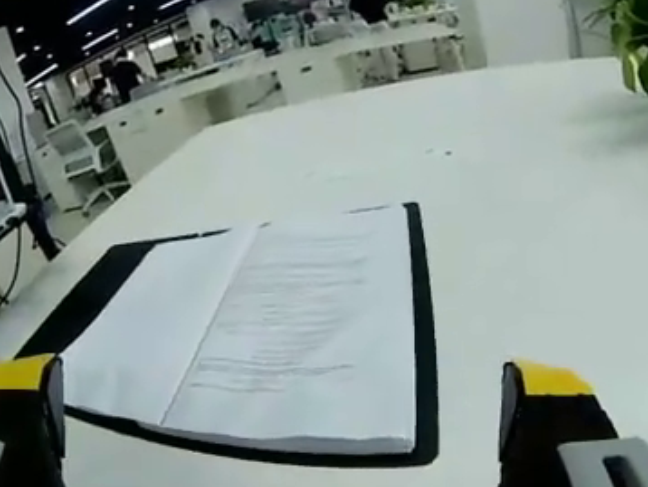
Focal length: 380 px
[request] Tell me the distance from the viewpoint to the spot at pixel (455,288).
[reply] Looks like 327 millimetres.
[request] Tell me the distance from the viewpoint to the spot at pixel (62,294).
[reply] Looks like 481 millimetres.
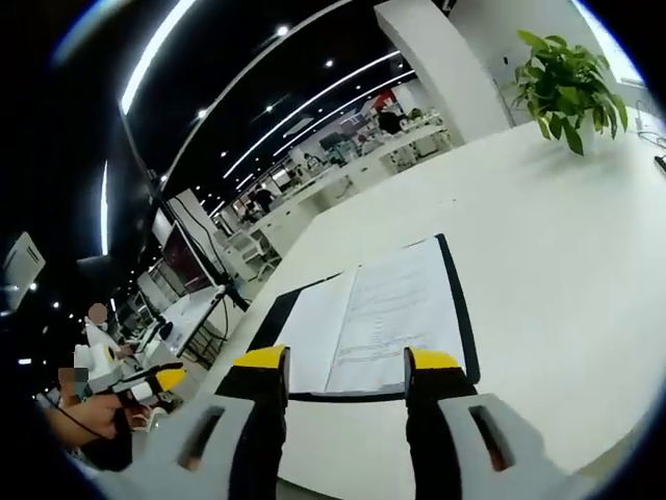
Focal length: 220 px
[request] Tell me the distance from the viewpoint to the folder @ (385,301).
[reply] Looks like 353 millimetres.
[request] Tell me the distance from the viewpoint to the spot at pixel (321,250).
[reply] Looks like 760 millimetres.
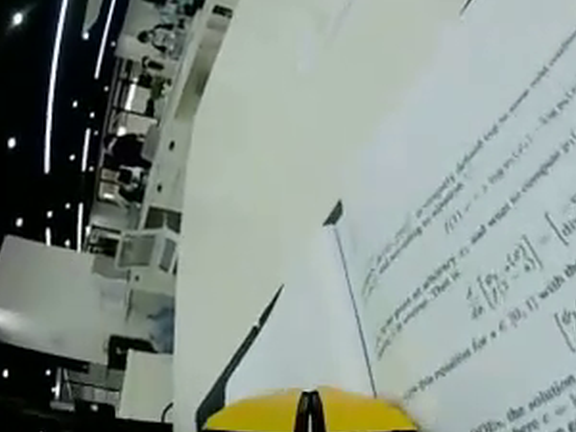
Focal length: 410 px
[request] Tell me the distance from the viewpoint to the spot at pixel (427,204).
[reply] Looks like 108 millimetres.
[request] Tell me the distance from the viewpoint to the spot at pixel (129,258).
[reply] Looks like 3119 millimetres.
